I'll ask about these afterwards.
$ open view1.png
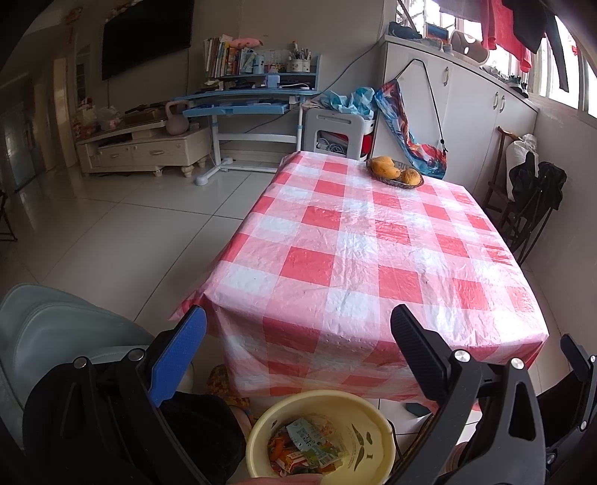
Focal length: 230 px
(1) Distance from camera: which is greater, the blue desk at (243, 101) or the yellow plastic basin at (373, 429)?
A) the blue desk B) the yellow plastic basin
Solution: A) the blue desk
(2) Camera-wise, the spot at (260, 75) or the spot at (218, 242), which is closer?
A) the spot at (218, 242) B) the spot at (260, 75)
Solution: A) the spot at (218, 242)
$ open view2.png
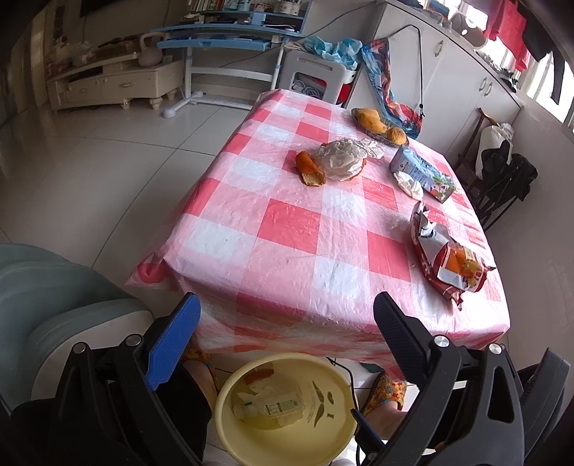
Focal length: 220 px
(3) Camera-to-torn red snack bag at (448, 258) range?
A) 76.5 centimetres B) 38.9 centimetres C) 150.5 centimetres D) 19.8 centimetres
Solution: D) 19.8 centimetres
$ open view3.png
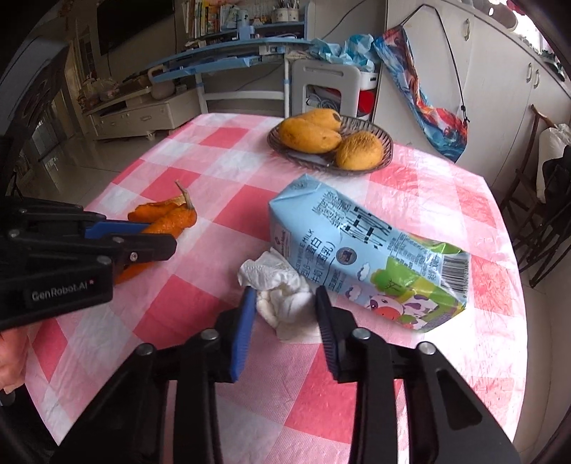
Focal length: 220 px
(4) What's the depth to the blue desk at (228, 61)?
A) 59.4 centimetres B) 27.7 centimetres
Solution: A) 59.4 centimetres
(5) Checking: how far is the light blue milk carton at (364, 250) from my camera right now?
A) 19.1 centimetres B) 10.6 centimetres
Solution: B) 10.6 centimetres
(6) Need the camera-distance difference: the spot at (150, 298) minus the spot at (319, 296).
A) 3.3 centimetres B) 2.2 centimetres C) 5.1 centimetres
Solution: B) 2.2 centimetres
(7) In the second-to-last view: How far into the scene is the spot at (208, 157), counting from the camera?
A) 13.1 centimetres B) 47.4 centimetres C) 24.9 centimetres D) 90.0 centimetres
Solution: D) 90.0 centimetres
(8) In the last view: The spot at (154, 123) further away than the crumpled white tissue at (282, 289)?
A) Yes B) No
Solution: A) Yes
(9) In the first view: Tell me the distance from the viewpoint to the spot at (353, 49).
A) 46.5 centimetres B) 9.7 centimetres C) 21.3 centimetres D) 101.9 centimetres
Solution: D) 101.9 centimetres
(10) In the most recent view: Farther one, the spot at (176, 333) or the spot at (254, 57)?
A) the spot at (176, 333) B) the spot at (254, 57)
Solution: B) the spot at (254, 57)
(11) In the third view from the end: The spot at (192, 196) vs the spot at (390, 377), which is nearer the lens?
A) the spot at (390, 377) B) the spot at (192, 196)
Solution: A) the spot at (390, 377)
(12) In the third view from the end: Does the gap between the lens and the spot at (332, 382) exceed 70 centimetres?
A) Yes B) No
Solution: B) No
